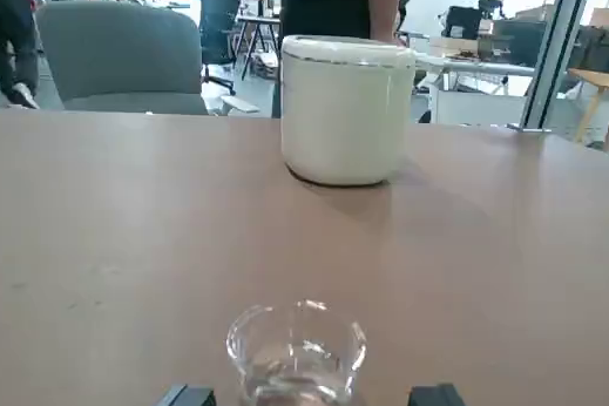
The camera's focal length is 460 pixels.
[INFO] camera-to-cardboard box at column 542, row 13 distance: 277 centimetres
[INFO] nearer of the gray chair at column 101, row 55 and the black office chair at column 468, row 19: The gray chair
